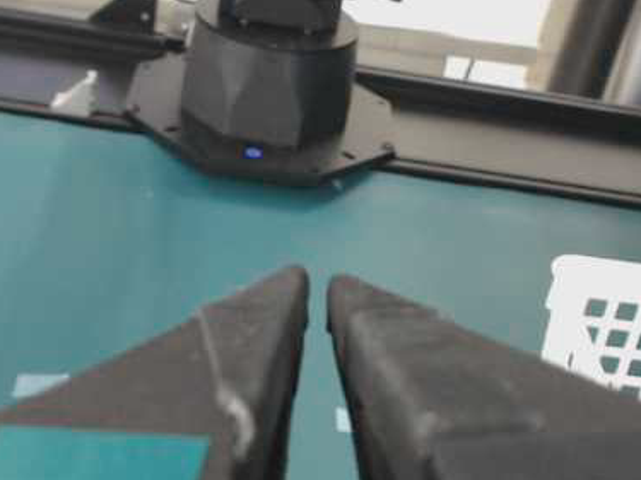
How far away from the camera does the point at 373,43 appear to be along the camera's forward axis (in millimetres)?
1457

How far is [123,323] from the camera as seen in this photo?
0.62 m

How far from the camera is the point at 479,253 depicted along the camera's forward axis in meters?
0.76

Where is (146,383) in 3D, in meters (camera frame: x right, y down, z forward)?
(-0.016, 0.013, 0.101)

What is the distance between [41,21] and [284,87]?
27.0 centimetres

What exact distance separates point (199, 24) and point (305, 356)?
29.6 cm

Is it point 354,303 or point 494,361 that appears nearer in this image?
point 494,361

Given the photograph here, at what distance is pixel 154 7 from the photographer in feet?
3.28

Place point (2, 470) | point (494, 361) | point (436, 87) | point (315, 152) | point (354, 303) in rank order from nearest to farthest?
point (2, 470) < point (494, 361) < point (354, 303) < point (315, 152) < point (436, 87)

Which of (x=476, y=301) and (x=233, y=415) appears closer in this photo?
(x=233, y=415)

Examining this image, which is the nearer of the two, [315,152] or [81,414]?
[81,414]

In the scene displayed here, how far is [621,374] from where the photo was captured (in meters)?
0.56

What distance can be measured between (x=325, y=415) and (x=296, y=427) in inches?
0.78

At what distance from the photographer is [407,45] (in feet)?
4.79

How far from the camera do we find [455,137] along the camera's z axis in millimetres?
916

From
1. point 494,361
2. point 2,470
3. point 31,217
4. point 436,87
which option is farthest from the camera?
point 436,87

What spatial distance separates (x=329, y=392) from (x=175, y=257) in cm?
14.7

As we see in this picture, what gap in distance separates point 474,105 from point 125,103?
317 mm

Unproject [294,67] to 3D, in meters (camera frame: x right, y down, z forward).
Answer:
(-0.018, -0.122, 0.785)

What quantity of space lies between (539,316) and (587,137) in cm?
30.9

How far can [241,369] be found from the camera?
106 millimetres

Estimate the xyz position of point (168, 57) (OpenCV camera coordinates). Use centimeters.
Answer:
(-12.6, -15.2, 92.4)

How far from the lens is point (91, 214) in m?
0.71
